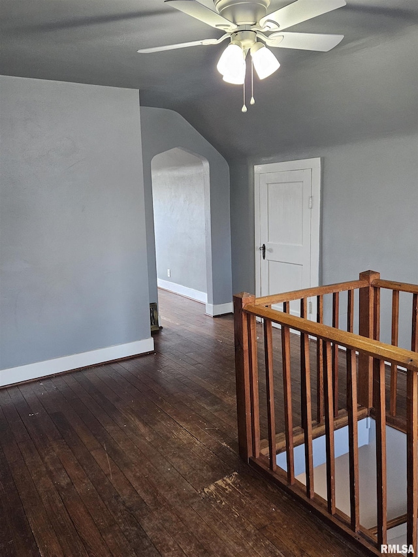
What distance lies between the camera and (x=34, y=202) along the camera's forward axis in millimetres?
3586

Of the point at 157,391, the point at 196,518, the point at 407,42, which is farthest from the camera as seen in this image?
the point at 157,391

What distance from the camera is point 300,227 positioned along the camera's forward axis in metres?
4.48

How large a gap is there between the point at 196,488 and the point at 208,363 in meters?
1.79

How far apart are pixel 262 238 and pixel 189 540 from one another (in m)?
3.54

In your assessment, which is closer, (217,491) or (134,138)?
(217,491)

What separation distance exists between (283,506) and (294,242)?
2920 millimetres

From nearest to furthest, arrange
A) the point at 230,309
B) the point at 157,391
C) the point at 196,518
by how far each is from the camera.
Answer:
1. the point at 196,518
2. the point at 157,391
3. the point at 230,309

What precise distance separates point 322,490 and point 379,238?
2.03 meters

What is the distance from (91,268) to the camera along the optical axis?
3.92 m

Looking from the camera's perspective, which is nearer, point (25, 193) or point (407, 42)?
point (407, 42)

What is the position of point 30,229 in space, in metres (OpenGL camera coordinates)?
(-1.45, 0.40, -3.60)

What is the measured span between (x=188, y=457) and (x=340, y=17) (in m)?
2.58

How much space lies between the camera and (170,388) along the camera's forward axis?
3500 millimetres

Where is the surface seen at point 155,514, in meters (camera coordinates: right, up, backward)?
(-0.26, -1.12, -2.10)

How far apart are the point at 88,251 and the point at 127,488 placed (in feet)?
7.08

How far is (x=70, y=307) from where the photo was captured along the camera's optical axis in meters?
3.85

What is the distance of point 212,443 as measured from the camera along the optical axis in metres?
2.70

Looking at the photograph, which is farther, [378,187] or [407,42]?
[378,187]

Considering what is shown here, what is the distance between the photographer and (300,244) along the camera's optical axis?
4.51 metres

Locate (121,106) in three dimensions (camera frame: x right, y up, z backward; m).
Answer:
(-0.76, 1.51, -3.88)

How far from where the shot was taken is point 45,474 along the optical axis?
245cm

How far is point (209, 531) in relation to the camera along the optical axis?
1979 millimetres
